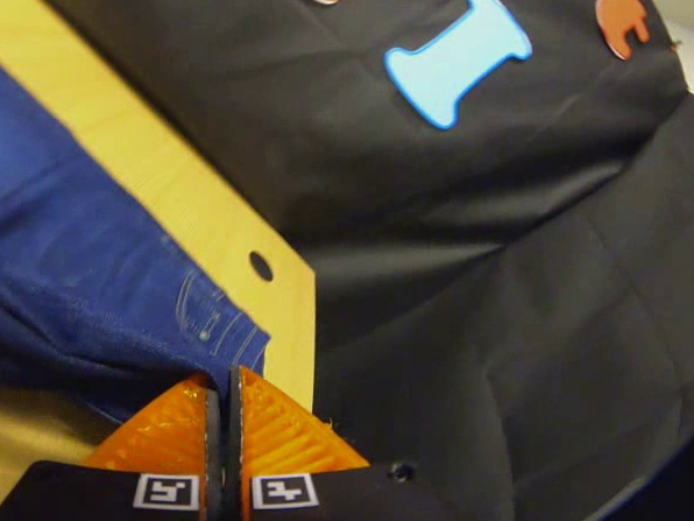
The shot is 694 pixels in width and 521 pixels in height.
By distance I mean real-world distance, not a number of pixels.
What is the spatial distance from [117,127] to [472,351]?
0.833 m

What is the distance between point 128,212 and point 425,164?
49.5 centimetres

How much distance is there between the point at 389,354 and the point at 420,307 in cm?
14.7

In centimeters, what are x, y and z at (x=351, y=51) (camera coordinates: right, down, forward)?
(2.9, -35.1, 48.5)

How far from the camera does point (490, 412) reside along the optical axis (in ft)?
2.271

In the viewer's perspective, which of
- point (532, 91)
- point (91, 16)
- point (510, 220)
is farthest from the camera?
point (510, 220)

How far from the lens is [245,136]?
558 mm

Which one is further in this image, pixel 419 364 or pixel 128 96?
pixel 419 364

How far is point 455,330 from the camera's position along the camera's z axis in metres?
0.820

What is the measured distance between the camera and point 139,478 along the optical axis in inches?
2.49

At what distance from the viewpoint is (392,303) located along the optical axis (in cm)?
88.5

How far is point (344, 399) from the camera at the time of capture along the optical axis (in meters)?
0.883

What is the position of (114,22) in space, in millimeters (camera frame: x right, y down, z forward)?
(-345, -439, 392)

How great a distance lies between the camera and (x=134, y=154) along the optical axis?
0.424 metres

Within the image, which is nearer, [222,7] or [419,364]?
[222,7]

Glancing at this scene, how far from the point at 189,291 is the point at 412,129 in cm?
45.3

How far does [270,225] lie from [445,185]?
1.138 ft

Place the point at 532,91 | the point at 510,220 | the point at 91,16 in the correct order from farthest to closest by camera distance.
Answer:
the point at 510,220 > the point at 532,91 > the point at 91,16

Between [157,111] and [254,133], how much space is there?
19.3 cm

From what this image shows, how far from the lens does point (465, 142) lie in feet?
2.007

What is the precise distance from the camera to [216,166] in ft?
1.982

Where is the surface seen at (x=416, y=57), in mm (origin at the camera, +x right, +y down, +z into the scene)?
(136, -347, 504)
